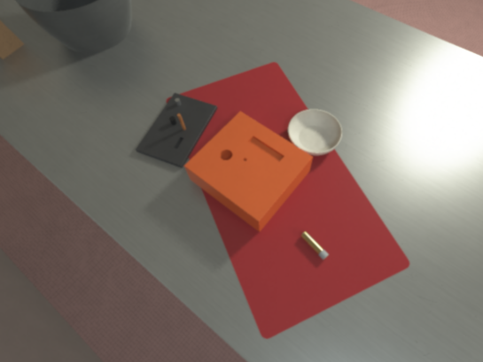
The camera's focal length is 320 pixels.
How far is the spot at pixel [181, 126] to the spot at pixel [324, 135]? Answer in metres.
0.241 m
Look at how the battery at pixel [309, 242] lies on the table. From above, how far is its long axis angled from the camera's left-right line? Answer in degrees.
51°
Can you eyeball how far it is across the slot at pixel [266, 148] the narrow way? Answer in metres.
0.013 m
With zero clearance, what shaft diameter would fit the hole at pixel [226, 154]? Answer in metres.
0.019 m
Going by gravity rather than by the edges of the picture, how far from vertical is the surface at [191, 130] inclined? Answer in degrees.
90°
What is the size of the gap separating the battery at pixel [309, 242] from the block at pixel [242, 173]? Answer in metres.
0.050 m
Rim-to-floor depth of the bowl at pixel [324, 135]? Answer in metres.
0.021 m
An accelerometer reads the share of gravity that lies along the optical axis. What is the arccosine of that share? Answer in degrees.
28°
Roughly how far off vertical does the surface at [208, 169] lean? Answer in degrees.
90°
